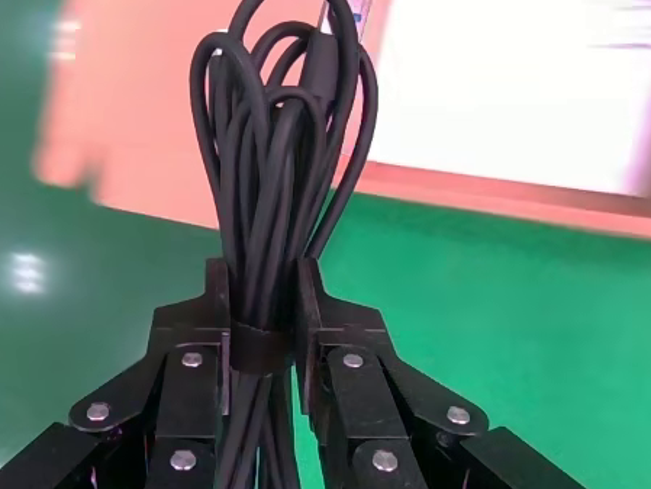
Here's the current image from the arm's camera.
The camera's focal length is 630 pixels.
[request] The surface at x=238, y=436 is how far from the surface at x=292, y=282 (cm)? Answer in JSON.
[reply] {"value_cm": 4.1}
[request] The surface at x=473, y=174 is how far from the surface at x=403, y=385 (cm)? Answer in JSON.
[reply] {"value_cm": 24.7}
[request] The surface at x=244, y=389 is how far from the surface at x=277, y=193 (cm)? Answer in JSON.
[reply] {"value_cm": 5.0}
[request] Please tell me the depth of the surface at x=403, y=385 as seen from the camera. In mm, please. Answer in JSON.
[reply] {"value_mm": 121}
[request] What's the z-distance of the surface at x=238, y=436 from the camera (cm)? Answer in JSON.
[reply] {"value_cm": 15.6}
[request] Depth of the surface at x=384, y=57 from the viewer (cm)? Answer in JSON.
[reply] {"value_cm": 37.6}
